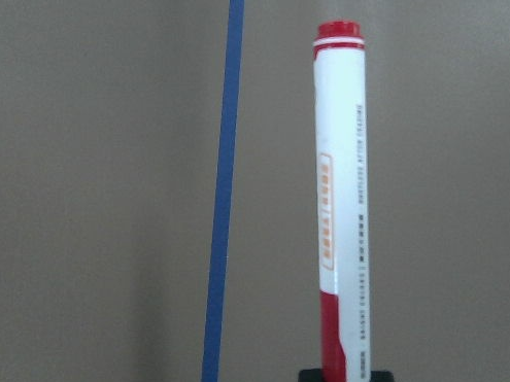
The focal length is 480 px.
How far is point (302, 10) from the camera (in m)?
0.35
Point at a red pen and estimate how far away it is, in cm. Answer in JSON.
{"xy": [340, 222], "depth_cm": 13.4}
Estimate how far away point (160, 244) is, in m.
0.32
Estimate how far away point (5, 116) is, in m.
0.32
